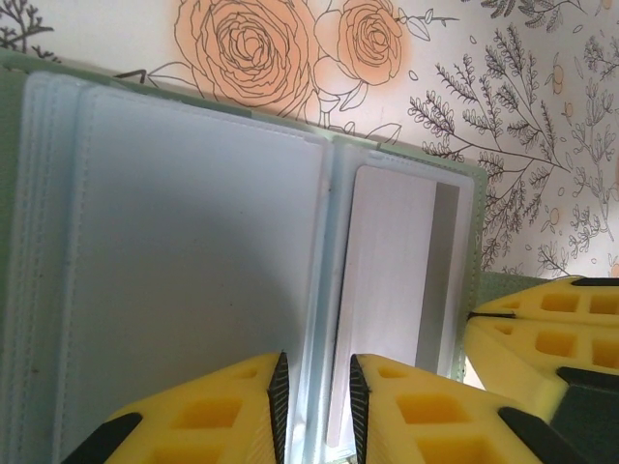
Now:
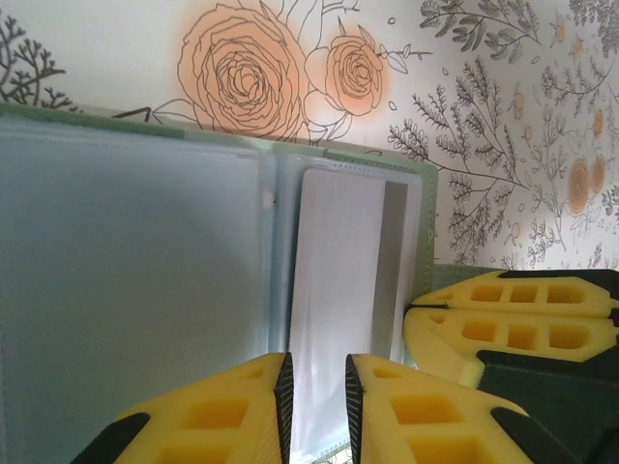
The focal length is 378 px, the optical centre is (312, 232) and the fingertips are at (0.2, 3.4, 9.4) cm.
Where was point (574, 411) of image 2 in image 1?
out of view
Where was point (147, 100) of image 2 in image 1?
[141, 61]
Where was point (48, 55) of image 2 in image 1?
[35, 11]
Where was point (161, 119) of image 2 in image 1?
[157, 83]
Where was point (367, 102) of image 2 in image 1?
[384, 71]
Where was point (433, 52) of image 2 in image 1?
[459, 18]
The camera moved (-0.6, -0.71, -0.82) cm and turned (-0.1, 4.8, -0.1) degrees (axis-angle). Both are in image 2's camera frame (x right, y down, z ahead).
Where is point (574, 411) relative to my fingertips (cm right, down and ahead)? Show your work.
Match in image 1: out of view, so can't triangulate
Depth ≈ 9.8 cm
Right of the camera = (x - centre x) · depth / focal length = (574 - 312) · 9.8 / 378 = 6.8 cm
Down from the camera = (y - centre y) · depth / focal length = (411 - 232) · 9.8 / 378 = 4.6 cm
From the fingertips = (right, down, depth) - fingertips = (6.8, 4.6, 9.8) - (0.2, 3.4, 9.4) = (6.6, 1.2, 0.4) cm
Would the fingertips close on that exact spot? no
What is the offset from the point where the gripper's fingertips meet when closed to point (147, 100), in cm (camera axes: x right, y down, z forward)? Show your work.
Match in image 1: (141, 61)
Lens distortion: small
Corrected for the turn = (141, 61) rotated by (0.1, -4.8, 0.1) degrees = (101, 52)
Parallax in y = 52 - 100 = -48 px
Pixels from centre = 52 - 232 = -180 px
Depth = (focal length · move down - pixels from centre · move ahead) / parallax = (378 · (-0.71) - (-180) · (-0.82)) / (-48) = (-268.38 - 147.6) / (-48) = -415.98 / (-48) = 8.7 cm
Right of the camera = (x - centre x) · depth / focal length = (147 - 312) · 8.7 / 378 = -3.8 cm
Down from the camera = (y - centre y) · depth / focal length = (100 - 232) · 8.7 / 378 = -3.0 cm
From the fingertips = (right, down, depth) - fingertips = (-3.8, -3.0, 8.7) - (0.2, 3.4, 9.4) = (-4.0, -6.4, -0.7) cm
Would the fingertips close on that exact spot? no
